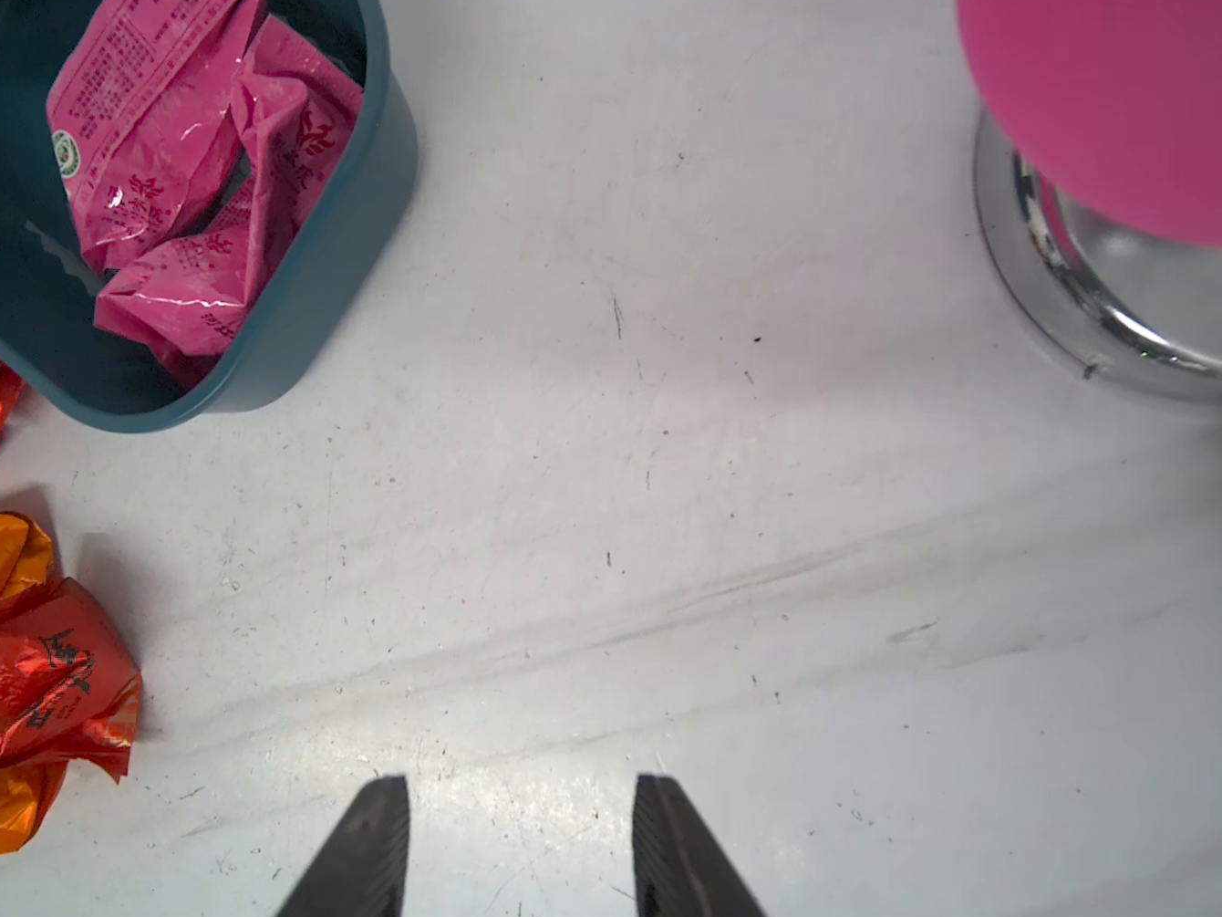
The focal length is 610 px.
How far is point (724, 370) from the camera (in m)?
0.225
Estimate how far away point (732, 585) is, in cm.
22.4
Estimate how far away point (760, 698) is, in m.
0.222
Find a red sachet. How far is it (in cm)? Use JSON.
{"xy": [36, 654], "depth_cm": 22.8}
